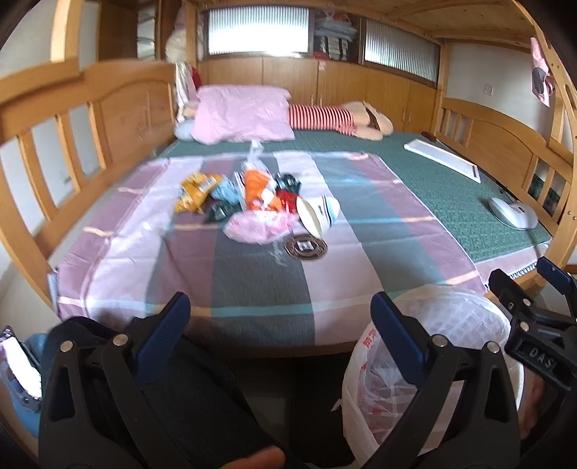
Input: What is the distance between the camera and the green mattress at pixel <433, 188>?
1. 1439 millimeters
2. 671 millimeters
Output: 2
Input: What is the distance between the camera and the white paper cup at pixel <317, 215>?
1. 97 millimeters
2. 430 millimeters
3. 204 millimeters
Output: 2
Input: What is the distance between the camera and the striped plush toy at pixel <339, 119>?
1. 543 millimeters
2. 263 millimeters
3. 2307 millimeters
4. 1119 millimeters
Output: 4
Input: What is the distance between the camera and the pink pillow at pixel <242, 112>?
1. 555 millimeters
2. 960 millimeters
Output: 2
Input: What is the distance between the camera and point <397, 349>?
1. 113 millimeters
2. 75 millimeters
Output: 2
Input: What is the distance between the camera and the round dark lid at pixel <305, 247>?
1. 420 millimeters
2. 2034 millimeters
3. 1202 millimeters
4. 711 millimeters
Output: 1
